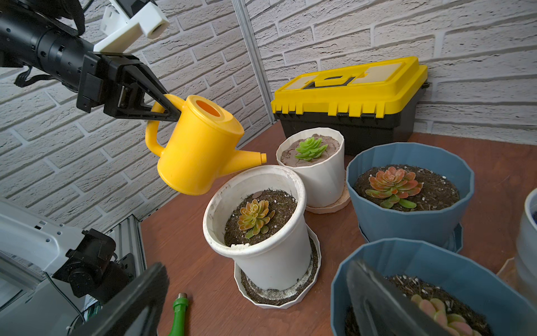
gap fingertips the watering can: 202 millimetres
